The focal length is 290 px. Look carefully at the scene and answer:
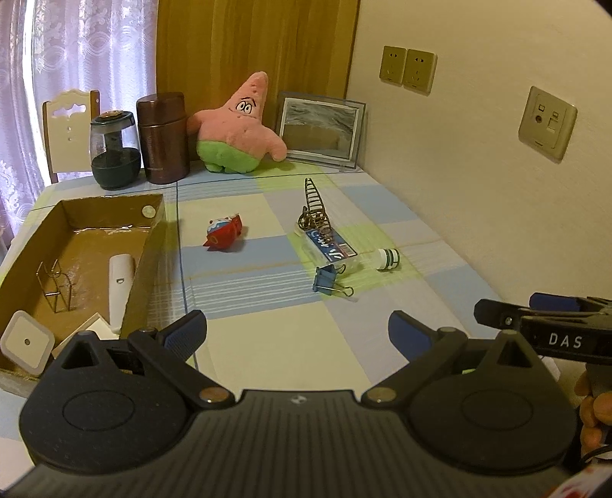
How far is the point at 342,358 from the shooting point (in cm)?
30.0

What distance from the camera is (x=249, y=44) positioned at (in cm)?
55.0

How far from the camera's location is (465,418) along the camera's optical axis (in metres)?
0.05

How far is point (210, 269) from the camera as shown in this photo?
393mm

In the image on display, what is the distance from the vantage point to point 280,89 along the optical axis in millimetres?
652

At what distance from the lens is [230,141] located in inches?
22.09

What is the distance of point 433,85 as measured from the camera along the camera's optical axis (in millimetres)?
447

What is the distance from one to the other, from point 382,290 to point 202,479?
0.38 metres

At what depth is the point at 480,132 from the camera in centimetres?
38.1

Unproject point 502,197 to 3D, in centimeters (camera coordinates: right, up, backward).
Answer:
(32.9, 7.4, -37.0)

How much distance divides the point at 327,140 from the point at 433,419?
69.9 cm

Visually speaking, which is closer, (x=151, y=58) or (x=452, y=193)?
(x=452, y=193)

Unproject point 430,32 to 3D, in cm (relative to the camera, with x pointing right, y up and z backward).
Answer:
(26.2, 41.6, -40.3)

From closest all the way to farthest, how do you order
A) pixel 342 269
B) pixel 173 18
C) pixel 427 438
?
pixel 427 438
pixel 342 269
pixel 173 18

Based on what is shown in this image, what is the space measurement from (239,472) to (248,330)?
29.4 cm

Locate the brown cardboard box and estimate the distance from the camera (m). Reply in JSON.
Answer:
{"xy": [155, 238], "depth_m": 0.373}

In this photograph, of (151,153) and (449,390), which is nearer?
(449,390)

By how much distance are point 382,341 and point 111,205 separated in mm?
469
